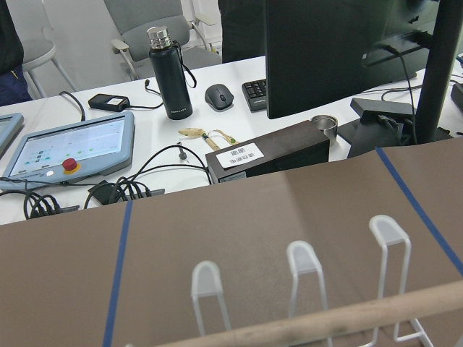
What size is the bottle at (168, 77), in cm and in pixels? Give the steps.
Real size ~ 22.8 cm
Edges: (158, 27), (178, 119)
Size in the image = sqrt((178 - 158)**2 + (119 - 27)**2) = 94 px
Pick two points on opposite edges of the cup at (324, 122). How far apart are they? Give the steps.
Real size ~ 5.8 cm
Edges: (319, 115), (335, 136)
Size in the image = sqrt((335 - 319)**2 + (136 - 115)**2) = 26 px
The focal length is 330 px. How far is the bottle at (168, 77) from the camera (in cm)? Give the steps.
Distance from the camera = focal length * real size / size in the image = 330 * 22.8 / 94 = 80.0 cm
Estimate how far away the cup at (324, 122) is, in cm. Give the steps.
Distance from the camera = focal length * real size / size in the image = 330 * 5.8 / 26 = 73.6 cm
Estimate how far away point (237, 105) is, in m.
0.898
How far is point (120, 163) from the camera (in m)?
0.737
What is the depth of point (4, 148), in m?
0.897
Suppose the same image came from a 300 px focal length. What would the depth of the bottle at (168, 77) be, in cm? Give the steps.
Distance from the camera = focal length * real size / size in the image = 300 * 22.8 / 94 = 72.8 cm
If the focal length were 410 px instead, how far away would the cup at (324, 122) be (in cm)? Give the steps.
Distance from the camera = focal length * real size / size in the image = 410 * 5.8 / 26 = 91.5 cm
